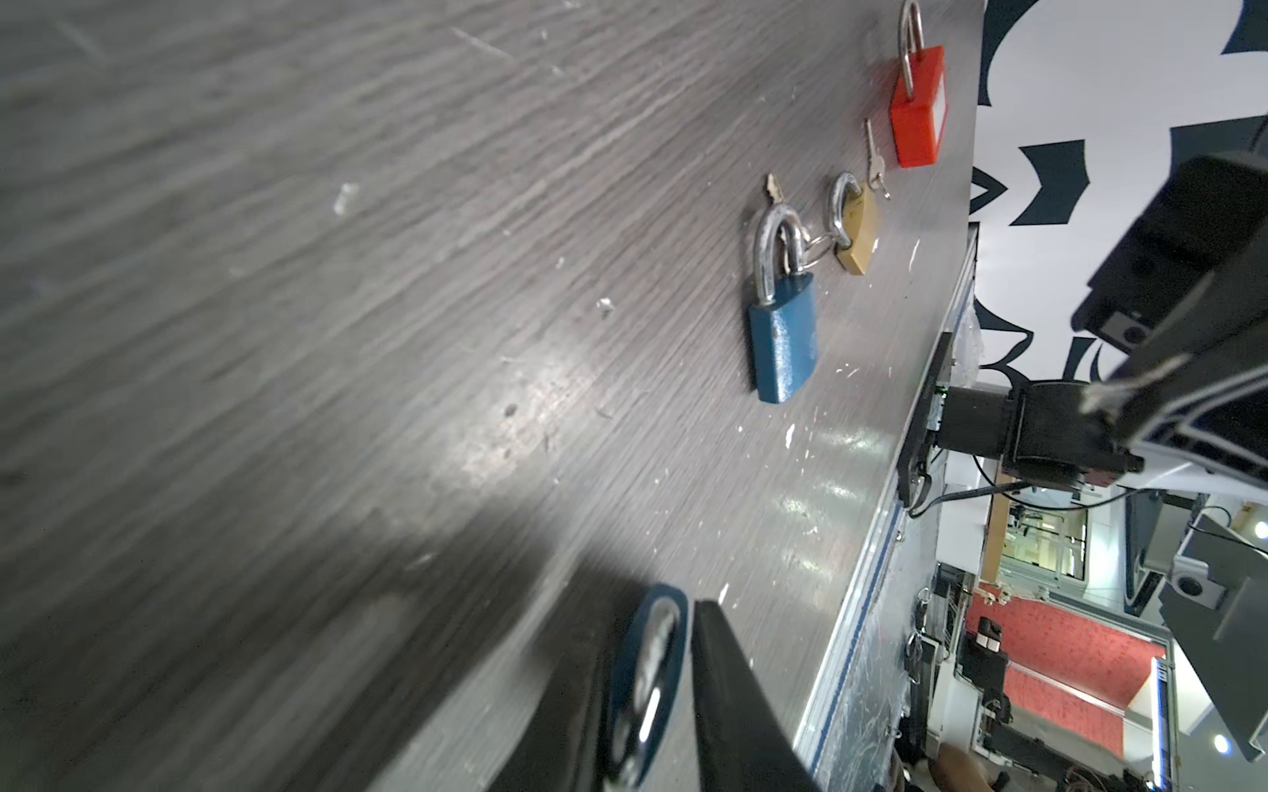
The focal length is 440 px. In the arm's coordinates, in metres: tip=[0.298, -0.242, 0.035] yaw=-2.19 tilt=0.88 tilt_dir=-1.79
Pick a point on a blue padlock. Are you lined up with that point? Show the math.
Blue padlock: at (781, 317)
Where the gripper would land, going straight down: (574, 588)
Offset right in the image ≈ 0.079 m
Offset up in the image ≈ 0.061 m
Image right, in the arm's axes = (cos(yaw), sin(yaw)) = (cos(-2.19), sin(-2.19)) = (-0.580, -0.814)
Image up, in the arm's axes = (-sin(yaw), cos(yaw)) = (0.814, -0.580)
Move = offset right × image right + offset up × image up = 0.079 × (-0.580, -0.814) + 0.061 × (0.814, -0.580) = (0.004, -0.100) m
New position = tip + move = (0.298, -0.242) + (0.004, -0.100) = (0.302, -0.342) m
Length of the move = √(0.004² + (-0.100)²) = 0.100 m
Lined up (within 0.02 m)? 0.100 ≥ 0.02, so no
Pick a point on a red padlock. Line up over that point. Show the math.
Red padlock: at (918, 108)
Where the gripper would land, going straight down: (574, 588)
Offset right in the image ≈ 0.231 m
Offset up in the image ≈ 0.165 m
Image right, in the arm's axes = (cos(yaw), sin(yaw)) = (cos(-2.19), sin(-2.19)) = (-0.580, -0.814)
Image up, in the arm's axes = (-sin(yaw), cos(yaw)) = (0.814, -0.580)
Move = offset right × image right + offset up × image up = 0.231 × (-0.580, -0.814) + 0.165 × (0.814, -0.580) = (0.000, -0.284) m
New position = tip + move = (0.298, -0.242) + (0.000, -0.284) = (0.298, -0.526) m
Length of the move = √(0.000² + (-0.284)²) = 0.284 m
Already lined up (within 0.02 m)? 0.284 ≥ 0.02, so no
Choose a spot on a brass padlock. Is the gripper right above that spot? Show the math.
Brass padlock: at (856, 212)
Where the gripper would land, going straight down: (574, 588)
Offset right in the image ≈ 0.168 m
Offset up in the image ≈ 0.106 m
Image right, in the arm's axes = (cos(yaw), sin(yaw)) = (cos(-2.19), sin(-2.19)) = (-0.580, -0.814)
Image up, in the arm's axes = (-sin(yaw), cos(yaw)) = (0.814, -0.580)
Move = offset right × image right + offset up × image up = 0.168 × (-0.580, -0.814) + 0.106 × (0.814, -0.580) = (-0.011, -0.198) m
New position = tip + move = (0.298, -0.242) + (-0.011, -0.198) = (0.287, -0.440) m
Length of the move = √((-0.011)² + (-0.198)²) = 0.198 m
Lined up (within 0.02 m)? 0.198 ≥ 0.02, so no
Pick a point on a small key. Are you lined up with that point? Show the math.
Small key: at (874, 155)
Where the gripper would land, going straight down: (574, 588)
Offset right in the image ≈ 0.205 m
Offset up in the image ≈ 0.139 m
Image right, in the arm's axes = (cos(yaw), sin(yaw)) = (cos(-2.19), sin(-2.19)) = (-0.580, -0.814)
Image up, in the arm's axes = (-sin(yaw), cos(yaw)) = (0.814, -0.580)
Move = offset right × image right + offset up × image up = 0.205 × (-0.580, -0.814) + 0.139 × (0.814, -0.580) = (-0.006, -0.247) m
New position = tip + move = (0.298, -0.242) + (-0.006, -0.247) = (0.292, -0.489) m
Length of the move = √((-0.006)² + (-0.247)²) = 0.247 m
Lined up (within 0.02 m)? 0.247 ≥ 0.02, so no
